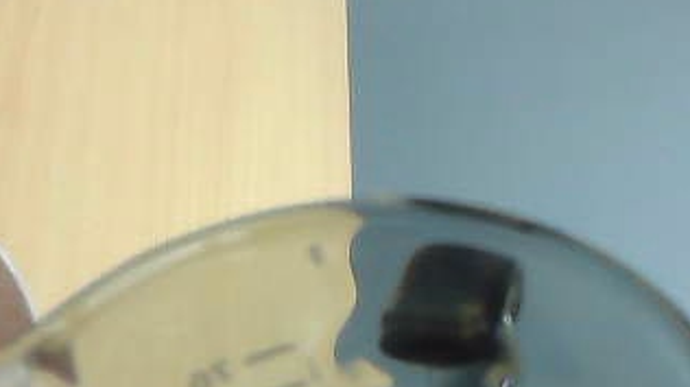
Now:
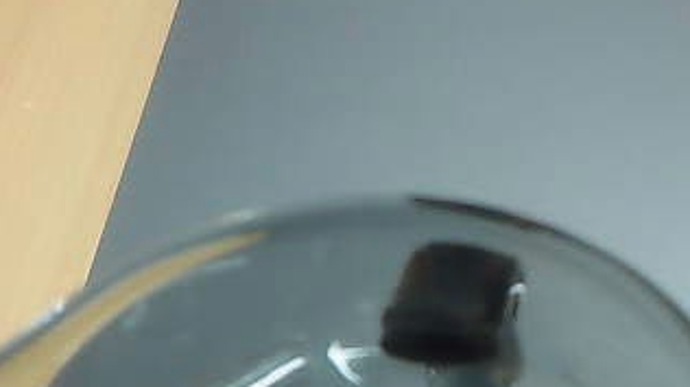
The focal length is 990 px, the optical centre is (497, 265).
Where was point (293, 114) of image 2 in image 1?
[491, 125]
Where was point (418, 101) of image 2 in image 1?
[601, 67]
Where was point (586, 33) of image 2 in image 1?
out of view
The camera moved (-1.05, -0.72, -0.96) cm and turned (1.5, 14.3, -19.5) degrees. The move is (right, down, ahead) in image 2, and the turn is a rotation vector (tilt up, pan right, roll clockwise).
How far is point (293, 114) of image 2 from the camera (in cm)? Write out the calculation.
In image 1: (491, 125)
Lens distortion: small
With the camera's turn undone = (491, 125) rotated by (-1.5, -14.3, 19.5) degrees = (288, 111)
Parallax in x = 288 - 293 = -5 px, too small to triangulate
Estimated depth: about 202.1 cm
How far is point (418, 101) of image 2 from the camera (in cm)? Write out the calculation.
In image 1: (601, 67)
Lens distortion: small
With the camera's turn undone = (601, 67) rotated by (-1.5, -14.3, 19.5) degrees = (413, 98)
Parallax in x = 413 - 418 = -5 px, too small to triangulate
Estimated depth: about 205.2 cm
